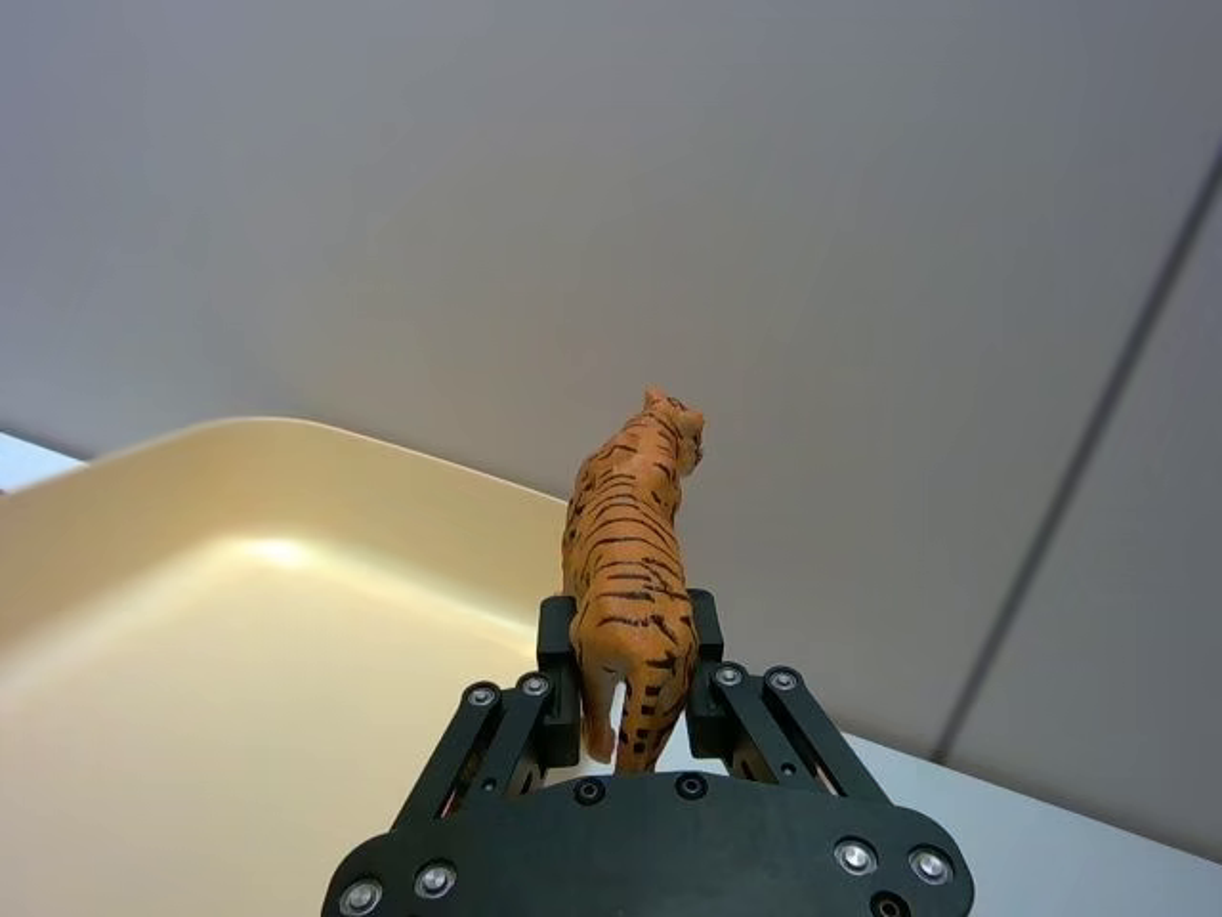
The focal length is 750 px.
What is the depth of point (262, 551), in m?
0.433
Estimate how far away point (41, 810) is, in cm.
28.1
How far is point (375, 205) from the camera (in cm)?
37.8
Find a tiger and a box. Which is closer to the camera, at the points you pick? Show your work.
Tiger: pixel (634, 554), depth ≈ 16.3 cm
Box: pixel (231, 575), depth ≈ 41.3 cm
Comparison: 16.3 < 41.3
Answer: tiger
